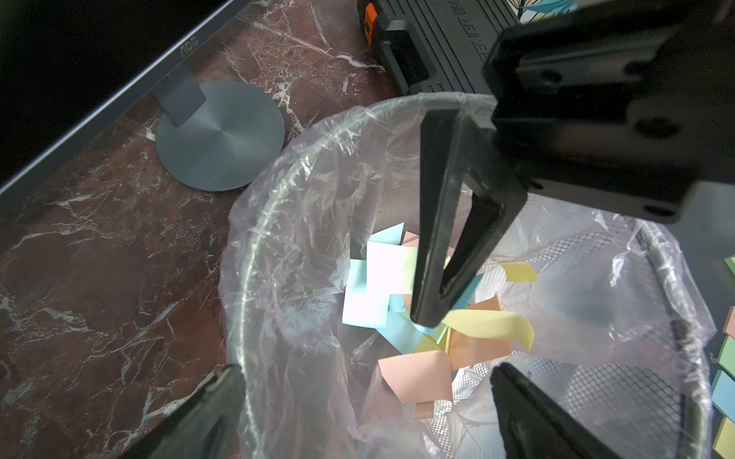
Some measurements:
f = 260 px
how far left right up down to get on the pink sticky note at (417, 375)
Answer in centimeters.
Right by 5.1 centimetres; down by 15.3 centimetres
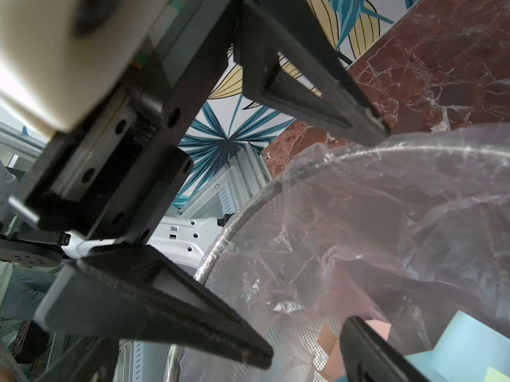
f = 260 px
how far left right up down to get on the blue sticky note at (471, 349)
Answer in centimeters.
Right by 18.5 centimetres; down by 10.6 centimetres
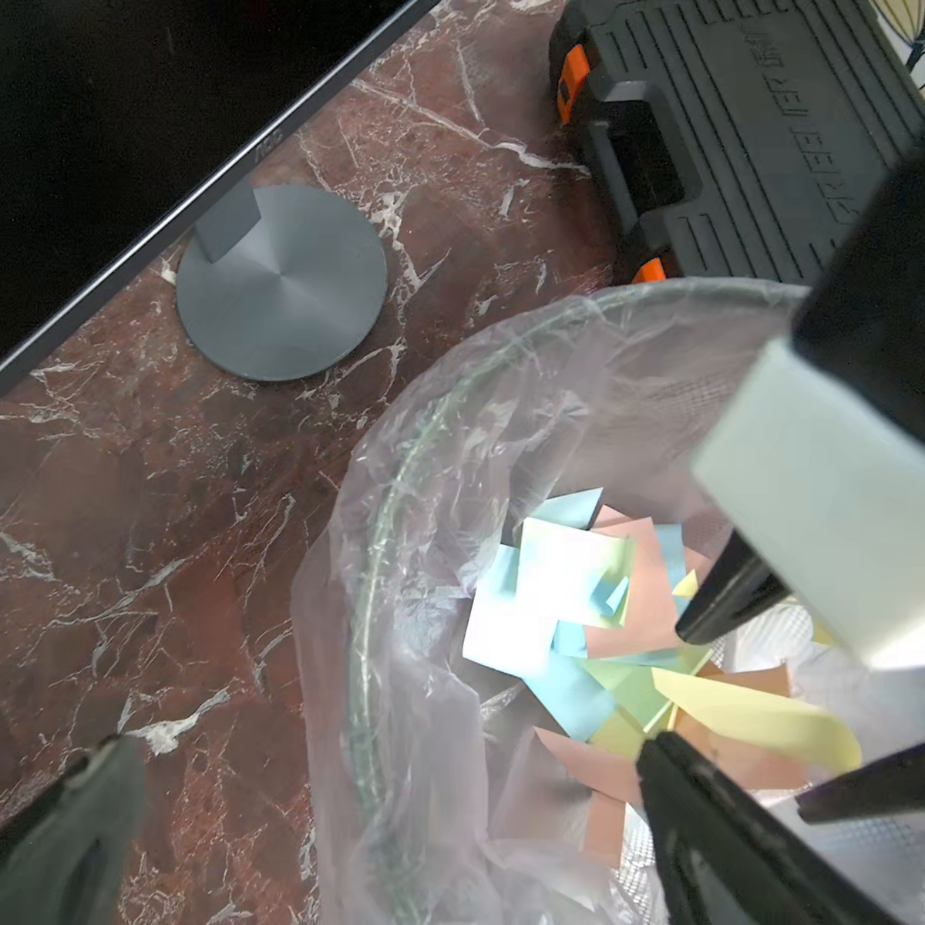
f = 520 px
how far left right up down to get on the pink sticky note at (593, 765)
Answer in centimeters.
Right by 11.8 centimetres; down by 19.5 centimetres
